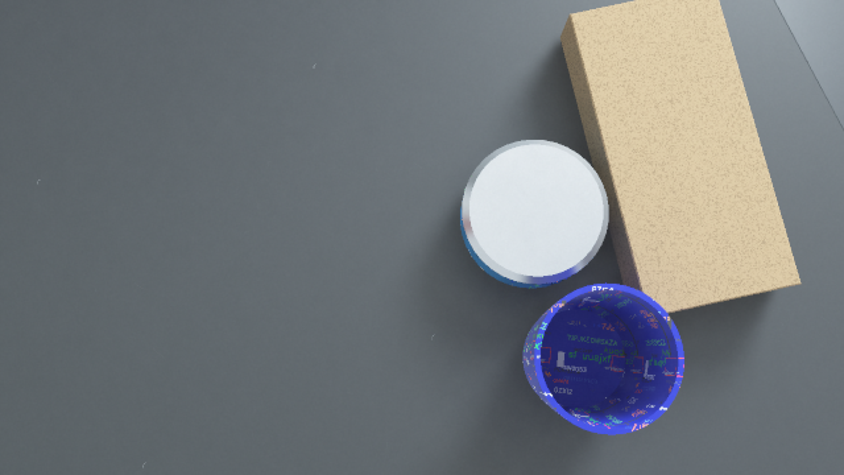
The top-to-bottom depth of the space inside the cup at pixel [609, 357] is 8.7 centimetres.
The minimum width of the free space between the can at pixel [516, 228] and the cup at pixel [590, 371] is 1.2 centimetres.
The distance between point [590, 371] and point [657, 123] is 15.1 centimetres.
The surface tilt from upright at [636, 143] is 90 degrees.
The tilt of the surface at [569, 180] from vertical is 90 degrees.
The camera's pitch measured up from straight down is 9 degrees.
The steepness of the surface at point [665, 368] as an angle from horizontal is 88 degrees.
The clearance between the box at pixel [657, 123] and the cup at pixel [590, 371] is 0.8 centimetres.
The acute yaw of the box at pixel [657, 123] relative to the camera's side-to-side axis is 78 degrees.
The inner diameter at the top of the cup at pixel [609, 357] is 6.7 centimetres.
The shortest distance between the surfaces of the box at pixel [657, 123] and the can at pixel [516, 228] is 0.4 centimetres.
